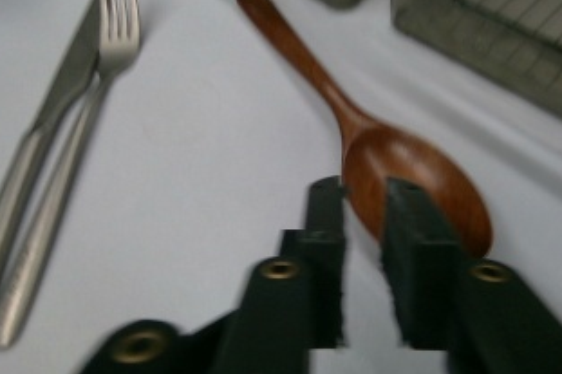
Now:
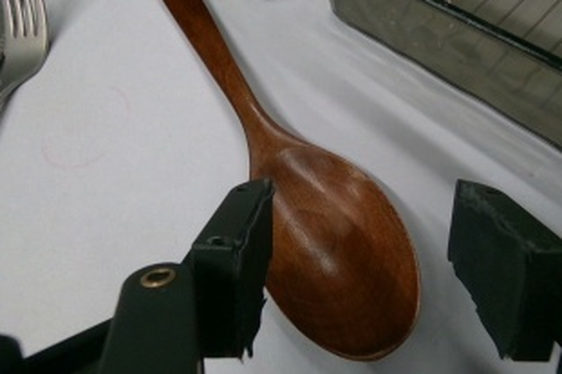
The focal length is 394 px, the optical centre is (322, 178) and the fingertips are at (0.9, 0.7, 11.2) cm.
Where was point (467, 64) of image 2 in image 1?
[508, 65]
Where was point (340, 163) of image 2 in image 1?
[414, 139]
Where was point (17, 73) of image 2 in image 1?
[113, 67]
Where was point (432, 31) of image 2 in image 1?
[480, 39]
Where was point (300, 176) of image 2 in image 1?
[386, 150]
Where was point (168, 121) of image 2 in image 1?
[258, 109]
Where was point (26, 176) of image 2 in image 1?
[132, 152]
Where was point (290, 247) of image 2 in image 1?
[380, 203]
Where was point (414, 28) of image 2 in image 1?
[465, 37]
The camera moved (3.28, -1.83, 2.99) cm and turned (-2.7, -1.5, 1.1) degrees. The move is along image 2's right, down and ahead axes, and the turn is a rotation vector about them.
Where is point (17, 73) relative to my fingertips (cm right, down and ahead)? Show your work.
In image 1: (113, 67)
Lens distortion: small
With the camera's turn undone = (113, 67) rotated by (2.7, 1.5, -1.1) degrees = (121, 52)
Parallax in x = 121 - 17 = 104 px
Pixels from centre = 121 - 322 = -201 px
Depth = (focal length * move right - pixels from centre * move ahead) / parallax = (394 * 3.28 - (-201) * 2.99) / 104 = (1292.32 - (-600.99)) / 104 = 1893.31 / 104 = 18.2 cm
Right of the camera ≈ -14.3 cm
Down from the camera ≈ -4.9 cm
Offset = (right, down, depth) - fingertips = (-14.3, -4.9, 18.2) - (0.9, 0.7, 11.2) = (-15.2, -5.6, 7.0) cm
Between the fingers? no
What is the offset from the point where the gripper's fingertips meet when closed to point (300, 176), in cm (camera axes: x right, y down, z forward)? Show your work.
In image 1: (386, 150)
Lens distortion: small
With the camera's turn undone = (386, 150) rotated by (2.7, 1.5, -1.1) degrees = (396, 130)
Parallax in x = 396 - 300 = 96 px
Pixels from centre = 396 - 322 = 74 px
Depth = (focal length * move right - pixels from centre * move ahead) / parallax = (394 * 3.28 - 74 * 2.99) / 96 = (1292.32 - 221.26) / 96 = 1071.06 / 96 = 11.2 cm
Right of the camera = (x - centre x) * depth / focal length = (300 - 322) * 11.2 / 394 = -0.6 cm
Down from the camera = (y - centre y) * depth / focal length = (176 - 178) * 11.2 / 394 = -0.1 cm
Offset = (right, down, depth) - fingertips = (-0.6, -0.1, 11.2) - (0.9, 0.7, 11.2) = (-1.5, -0.8, 0.0) cm
Between the fingers? yes
